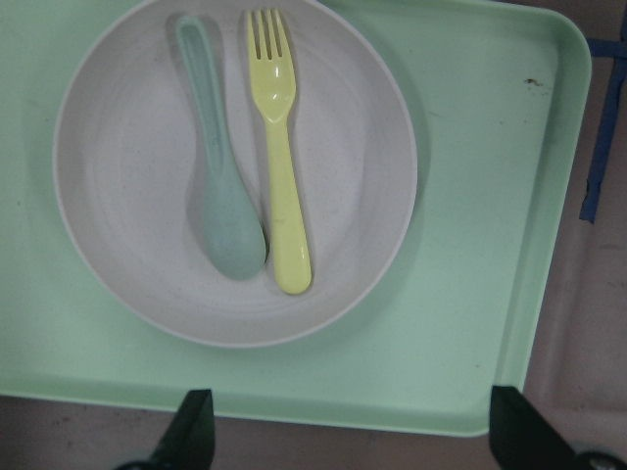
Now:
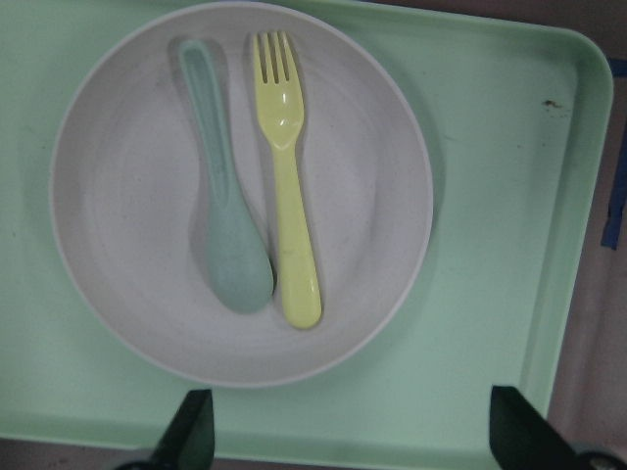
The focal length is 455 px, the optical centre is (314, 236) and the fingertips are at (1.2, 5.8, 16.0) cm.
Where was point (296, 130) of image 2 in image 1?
[288, 105]
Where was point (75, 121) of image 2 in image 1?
[78, 94]
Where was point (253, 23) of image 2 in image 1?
[247, 1]
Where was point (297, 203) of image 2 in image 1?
[288, 174]
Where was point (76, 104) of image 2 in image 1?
[79, 77]
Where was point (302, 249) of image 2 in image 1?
[293, 219]
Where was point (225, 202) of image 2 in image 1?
[220, 172]
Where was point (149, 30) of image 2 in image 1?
[148, 6]
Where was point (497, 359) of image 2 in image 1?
[479, 327]
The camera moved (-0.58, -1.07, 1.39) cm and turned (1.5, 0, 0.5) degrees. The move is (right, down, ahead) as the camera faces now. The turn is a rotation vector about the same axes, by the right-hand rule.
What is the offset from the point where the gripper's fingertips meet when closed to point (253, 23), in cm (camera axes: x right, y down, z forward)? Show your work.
Same point in image 1: (247, 1)
Lens distortion: small
With the camera's turn undone = (247, 1) rotated by (-1.5, 0, -0.5) degrees = (246, 16)
Disparity in x = 246 − 253 = -7 px, too small to triangulate
Estimated depth ≈ 22.9 cm
Right of the camera = (x − centre x) × depth ÷ focal length = (253 − 314) × 22.9 ÷ 455 = -3.1 cm
Down from the camera = (y − centre y) × depth ÷ focal length = (23 − 236) × 22.9 ÷ 455 = -10.7 cm
From the fingertips = (right, down, depth) − fingertips = (-3.1, -10.7, 22.9) − (1.2, 5.8, 16.0) = (-4.3, -16.5, 6.9) cm
Between the fingers? no
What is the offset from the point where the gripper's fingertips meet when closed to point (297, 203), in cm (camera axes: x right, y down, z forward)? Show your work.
Same point in image 1: (288, 174)
Lens distortion: small
With the camera's turn undone = (288, 174) rotated by (-1.5, 0, -0.5) degrees = (288, 186)
Disparity in y = 186 − 203 = -17 px
Pixels from centre = 186 − 236 = -50 px
Depth = (focal length × move down − pixels from centre × move ahead) ÷ disparity = (455 × (-1.07) − (-50) × 1.39) ÷ (-17) = (-486.85 − (-69.5)) ÷ (-17) = -417.35 ÷ (-17) = 24.6 cm
Right of the camera = (x − centre x) × depth ÷ focal length = (297 − 314) × 24.6 ÷ 455 = -0.9 cm
Down from the camera = (y − centre y) × depth ÷ focal length = (203 − 236) × 24.6 ÷ 455 = -1.8 cm
From the fingertips = (right, down, depth) − fingertips = (-0.9, -1.8, 24.6) − (1.2, 5.8, 16.0) = (-2.1, -7.6, 8.6) cm
Between the fingers? no
